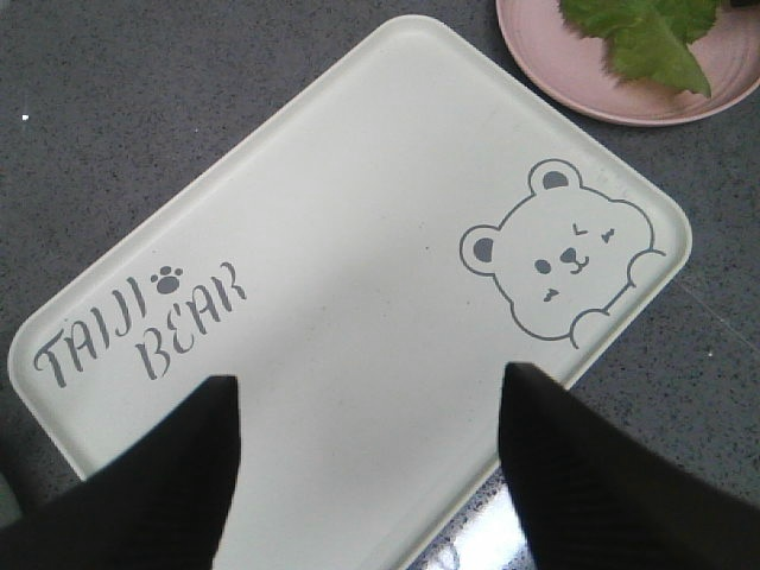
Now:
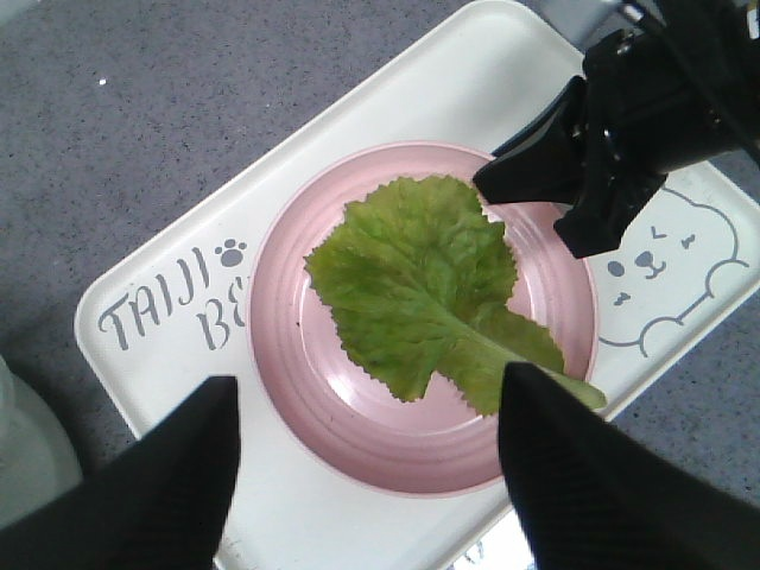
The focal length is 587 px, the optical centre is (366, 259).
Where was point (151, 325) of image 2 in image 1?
[88, 360]
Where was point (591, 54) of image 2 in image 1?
moved
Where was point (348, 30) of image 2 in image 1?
[272, 52]
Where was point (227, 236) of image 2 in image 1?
[162, 264]
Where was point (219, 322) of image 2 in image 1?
[158, 351]
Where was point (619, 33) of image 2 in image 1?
moved
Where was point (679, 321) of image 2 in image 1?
[605, 311]
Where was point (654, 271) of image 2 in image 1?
[579, 266]
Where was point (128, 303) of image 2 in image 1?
[64, 339]
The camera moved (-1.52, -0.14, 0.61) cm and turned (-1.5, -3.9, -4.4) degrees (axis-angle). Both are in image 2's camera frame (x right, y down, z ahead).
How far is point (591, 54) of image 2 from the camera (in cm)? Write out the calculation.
In image 1: it moved, so can't triangulate
Estimated depth: about 26.7 cm
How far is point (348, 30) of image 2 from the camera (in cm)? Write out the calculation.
In image 1: (272, 52)
Lens distortion: small
Corrected for the turn = (272, 52) rotated by (1.5, 3.9, 4.4) degrees = (329, 31)
Disparity in x = 329 - 348 = -19 px
Pixels from centre = 329 - 366 = -37 px
Depth = (focal length * move right - pixels from centre * move ahead) / disparity = (587 * (-1.52) - (-37) * 0.61) / (-19) = (-892.24 - (-22.57)) / (-19) = -869.67 / (-19) = 45.8 cm
